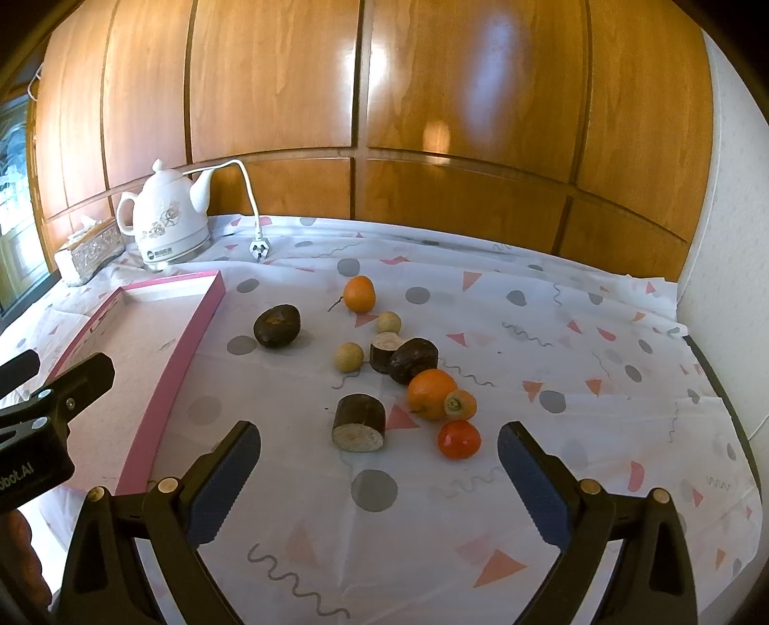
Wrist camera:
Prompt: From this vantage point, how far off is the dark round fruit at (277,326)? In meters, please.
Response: 0.264 m.

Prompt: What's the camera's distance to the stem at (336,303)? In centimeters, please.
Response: 32.9 cm.

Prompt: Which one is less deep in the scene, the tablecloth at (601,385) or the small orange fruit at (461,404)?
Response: The small orange fruit.

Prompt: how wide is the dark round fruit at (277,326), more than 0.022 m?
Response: Yes.

